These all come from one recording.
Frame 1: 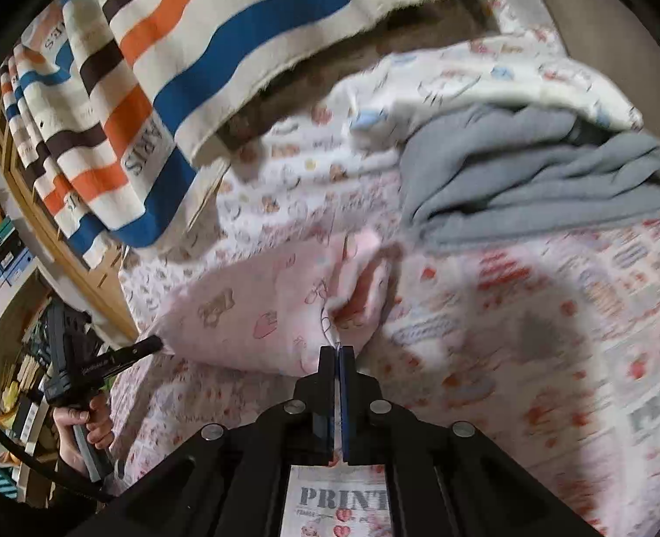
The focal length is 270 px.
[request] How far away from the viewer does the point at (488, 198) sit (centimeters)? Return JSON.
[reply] {"value_cm": 15.8}
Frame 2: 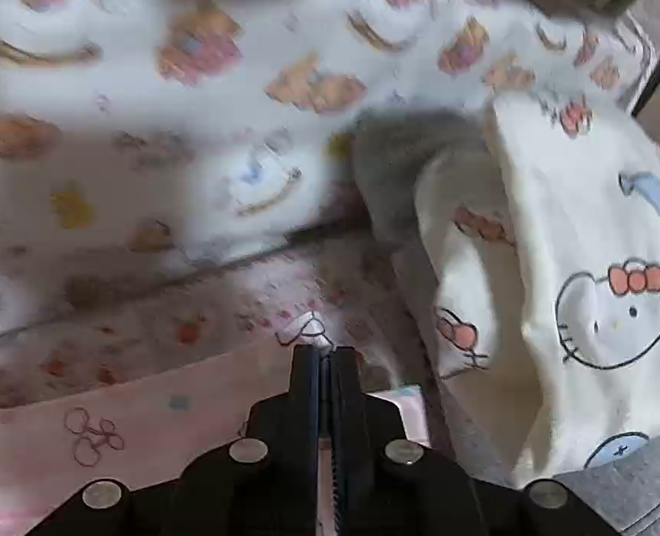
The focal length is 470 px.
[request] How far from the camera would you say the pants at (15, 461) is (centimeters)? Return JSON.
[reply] {"value_cm": 12.5}
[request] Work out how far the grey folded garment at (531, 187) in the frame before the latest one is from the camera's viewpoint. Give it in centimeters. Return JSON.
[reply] {"value_cm": 14.5}
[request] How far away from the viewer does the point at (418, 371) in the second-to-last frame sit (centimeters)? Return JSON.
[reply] {"value_cm": 13.4}
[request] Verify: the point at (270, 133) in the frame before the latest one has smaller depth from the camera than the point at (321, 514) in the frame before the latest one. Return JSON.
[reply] {"value": false}
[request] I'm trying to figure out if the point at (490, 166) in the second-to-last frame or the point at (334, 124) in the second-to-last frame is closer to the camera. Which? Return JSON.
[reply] {"value": "point at (490, 166) in the second-to-last frame"}
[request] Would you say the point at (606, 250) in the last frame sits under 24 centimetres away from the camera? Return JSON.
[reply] {"value": true}
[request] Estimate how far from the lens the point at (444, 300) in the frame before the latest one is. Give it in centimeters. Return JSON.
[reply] {"value_cm": 16.0}
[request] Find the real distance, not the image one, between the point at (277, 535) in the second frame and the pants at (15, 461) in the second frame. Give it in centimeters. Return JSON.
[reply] {"value_cm": 11.9}
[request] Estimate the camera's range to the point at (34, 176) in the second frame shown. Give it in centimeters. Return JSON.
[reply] {"value_cm": 13.6}
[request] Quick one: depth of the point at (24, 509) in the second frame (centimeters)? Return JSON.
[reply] {"value_cm": 11.7}
